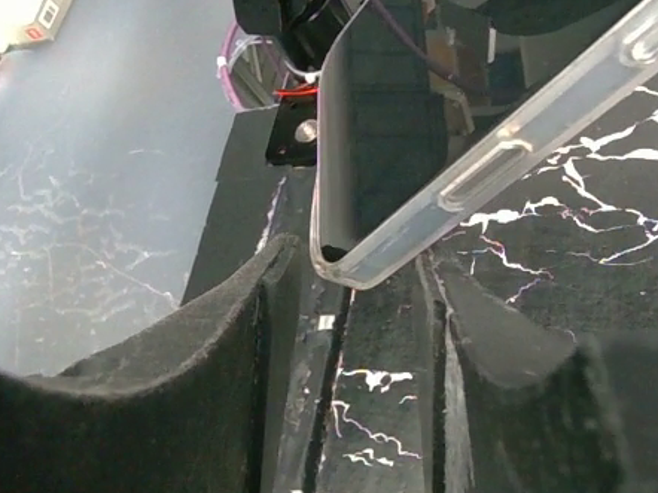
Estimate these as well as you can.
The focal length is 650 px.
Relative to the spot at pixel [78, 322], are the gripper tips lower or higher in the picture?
Higher.
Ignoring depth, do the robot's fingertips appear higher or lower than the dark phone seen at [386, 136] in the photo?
Lower.
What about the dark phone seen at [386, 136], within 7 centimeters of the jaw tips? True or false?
True.
